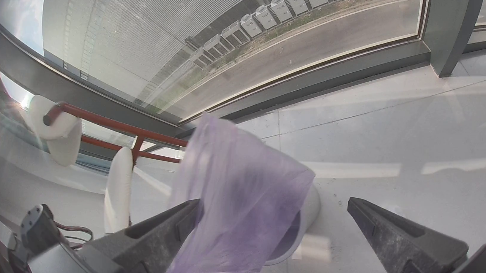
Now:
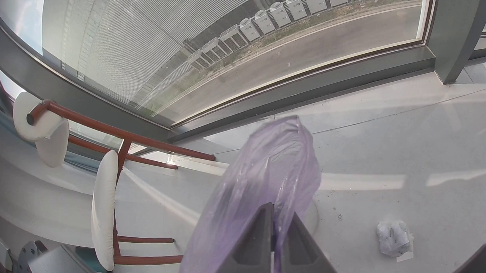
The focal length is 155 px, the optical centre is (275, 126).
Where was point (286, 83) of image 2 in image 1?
[289, 79]
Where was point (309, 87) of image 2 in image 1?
[310, 82]
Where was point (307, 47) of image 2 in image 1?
[308, 44]
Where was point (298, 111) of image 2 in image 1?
[301, 105]
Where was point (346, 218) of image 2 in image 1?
[347, 205]
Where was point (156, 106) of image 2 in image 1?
[162, 104]
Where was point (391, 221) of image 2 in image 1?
[388, 206]
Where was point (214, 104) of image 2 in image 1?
[219, 101]
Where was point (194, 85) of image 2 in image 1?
[200, 83]
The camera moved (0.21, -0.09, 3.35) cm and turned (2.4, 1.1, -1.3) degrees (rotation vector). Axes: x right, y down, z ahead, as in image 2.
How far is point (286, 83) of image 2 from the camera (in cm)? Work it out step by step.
Match in image 1: (289, 79)
Lens distortion: small
Corrected for the turn = (289, 79) rotated by (-2.4, -1.1, 1.3) degrees = (287, 86)
Parallax in y = 86 - 83 = 3 px, too small to triangulate
Depth by eye ≈ 57.9 cm
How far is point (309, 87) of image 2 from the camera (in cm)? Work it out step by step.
Match in image 1: (310, 82)
Lens distortion: small
Corrected for the turn = (310, 82) rotated by (-2.4, -1.1, 1.3) degrees = (307, 90)
Parallax in y = 90 - 87 = 3 px, too small to triangulate
Depth by eye ≈ 52.9 cm
